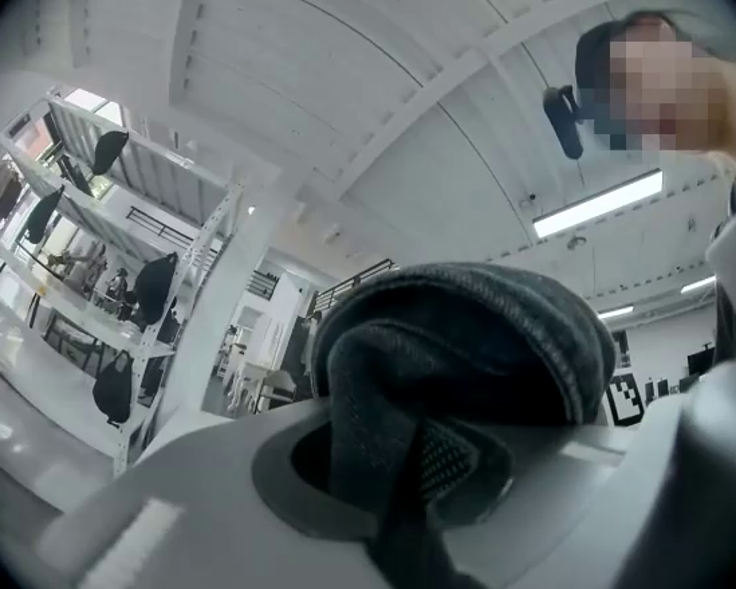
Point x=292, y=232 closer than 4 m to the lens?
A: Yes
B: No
B
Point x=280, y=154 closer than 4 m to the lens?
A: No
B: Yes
B
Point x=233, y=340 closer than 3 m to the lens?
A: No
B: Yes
A
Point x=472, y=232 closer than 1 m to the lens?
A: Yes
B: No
B
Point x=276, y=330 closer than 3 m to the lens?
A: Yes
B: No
B
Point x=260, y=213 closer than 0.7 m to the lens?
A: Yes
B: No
B
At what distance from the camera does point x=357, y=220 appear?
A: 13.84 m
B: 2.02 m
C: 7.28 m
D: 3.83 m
B
